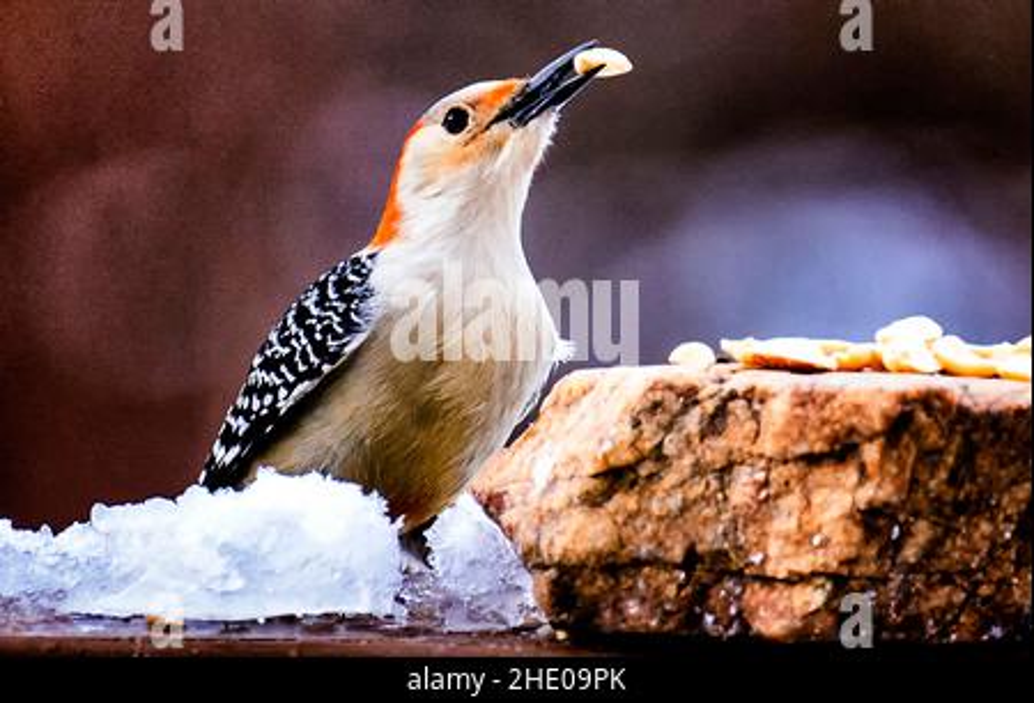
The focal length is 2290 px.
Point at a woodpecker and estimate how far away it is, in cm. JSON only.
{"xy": [361, 318], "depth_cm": 83.7}
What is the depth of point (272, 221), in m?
0.89
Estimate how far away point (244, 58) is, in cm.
87.5
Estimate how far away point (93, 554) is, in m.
0.78
